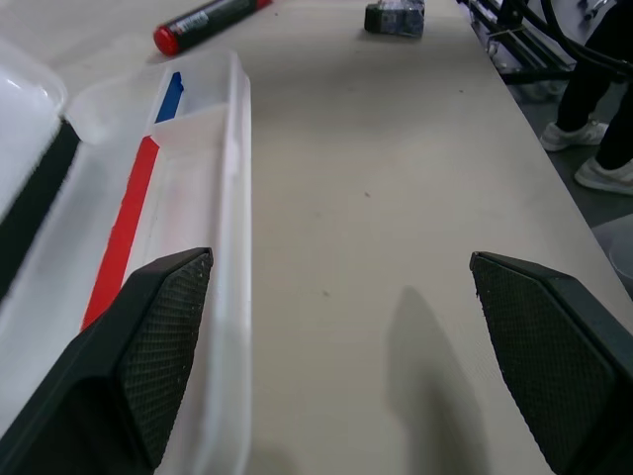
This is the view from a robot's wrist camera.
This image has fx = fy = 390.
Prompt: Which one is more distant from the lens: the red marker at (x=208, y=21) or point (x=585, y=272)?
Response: I think the red marker at (x=208, y=21).

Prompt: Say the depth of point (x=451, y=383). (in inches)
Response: Estimated at 4 in.

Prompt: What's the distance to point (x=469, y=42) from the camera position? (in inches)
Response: I'd estimate 10 in.

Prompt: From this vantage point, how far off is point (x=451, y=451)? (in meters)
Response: It's 0.10 m away.

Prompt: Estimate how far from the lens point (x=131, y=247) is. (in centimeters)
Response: Its depth is about 14 cm.

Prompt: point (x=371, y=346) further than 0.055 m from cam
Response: yes

